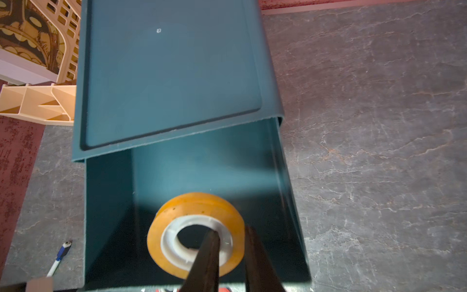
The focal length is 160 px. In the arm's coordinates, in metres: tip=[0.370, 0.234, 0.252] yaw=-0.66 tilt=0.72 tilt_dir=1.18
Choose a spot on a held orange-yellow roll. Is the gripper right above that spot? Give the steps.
Held orange-yellow roll: at (199, 203)
Going straight down, the gripper lands at: (231, 236)
Gap right in the image ≈ -0.016 m
Gap up in the image ≈ 0.018 m
Image right, in the arm's axes = (cos(yaw), sin(yaw)) = (cos(-0.66), sin(-0.66)) = (0.790, -0.613)
Image up, in the arm's axes = (-sin(yaw), cos(yaw)) = (0.613, 0.790)
Move = gap right * image right + gap up * image up = -0.016 * (0.790, -0.613) + 0.018 * (0.613, 0.790) = (-0.002, 0.024) m
Goal = tip + move = (0.370, 0.234) + (-0.002, 0.024) = (0.368, 0.258) m
Distance to move = sqrt((-0.002)^2 + 0.024^2) = 0.024 m
Lined up (within 0.02 m)? 0.024 >= 0.02, so no
